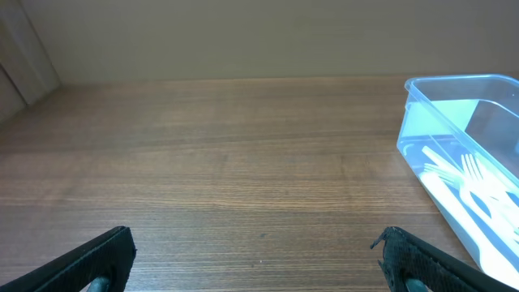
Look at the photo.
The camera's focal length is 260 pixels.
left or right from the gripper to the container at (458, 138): Right.
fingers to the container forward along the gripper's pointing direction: 15.6 cm.
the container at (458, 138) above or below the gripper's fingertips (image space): Above.
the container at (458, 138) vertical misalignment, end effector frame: Down: 3.0 cm.
